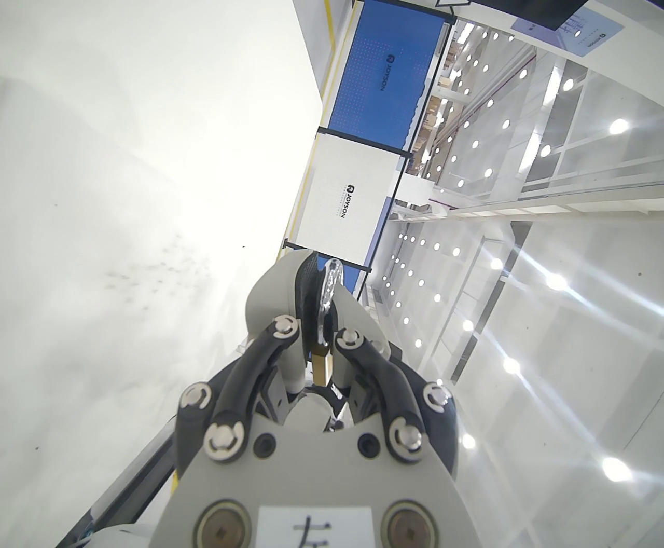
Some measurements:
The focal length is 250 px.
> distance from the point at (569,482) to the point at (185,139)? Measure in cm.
669.6
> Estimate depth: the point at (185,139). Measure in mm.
204
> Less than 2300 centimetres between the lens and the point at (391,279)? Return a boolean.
True
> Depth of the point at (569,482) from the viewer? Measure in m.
3.711
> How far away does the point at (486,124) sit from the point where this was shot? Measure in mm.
7107
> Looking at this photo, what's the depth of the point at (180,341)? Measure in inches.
12.2
